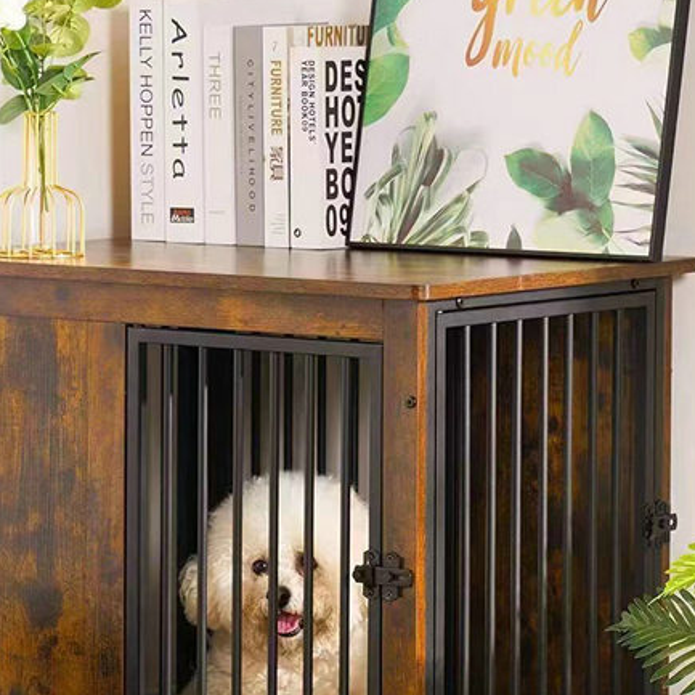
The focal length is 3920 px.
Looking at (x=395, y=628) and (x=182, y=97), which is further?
(x=182, y=97)

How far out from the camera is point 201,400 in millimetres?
4795

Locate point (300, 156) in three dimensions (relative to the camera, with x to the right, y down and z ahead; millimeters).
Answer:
(-64, -264, 5420)

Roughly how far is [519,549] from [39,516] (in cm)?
62

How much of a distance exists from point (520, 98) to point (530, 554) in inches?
23.6

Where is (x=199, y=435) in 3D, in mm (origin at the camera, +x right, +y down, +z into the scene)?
(-181, 108, 4812)

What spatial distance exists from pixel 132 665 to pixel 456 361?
600 mm

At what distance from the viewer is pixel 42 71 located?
5.19 m

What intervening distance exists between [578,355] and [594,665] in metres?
0.41

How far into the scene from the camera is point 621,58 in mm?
5033

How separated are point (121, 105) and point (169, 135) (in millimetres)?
224

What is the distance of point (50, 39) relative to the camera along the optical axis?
5.16m

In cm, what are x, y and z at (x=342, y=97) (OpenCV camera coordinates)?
(-1, -34, 539)

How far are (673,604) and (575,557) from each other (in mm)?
237

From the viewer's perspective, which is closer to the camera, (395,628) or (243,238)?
(395,628)

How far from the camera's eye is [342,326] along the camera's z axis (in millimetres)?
4578

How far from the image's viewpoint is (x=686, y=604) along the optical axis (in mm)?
4850

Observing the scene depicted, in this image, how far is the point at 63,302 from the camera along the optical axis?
4.91 metres

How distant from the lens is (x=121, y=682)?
16.1 feet

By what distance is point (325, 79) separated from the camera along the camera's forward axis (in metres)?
5.39
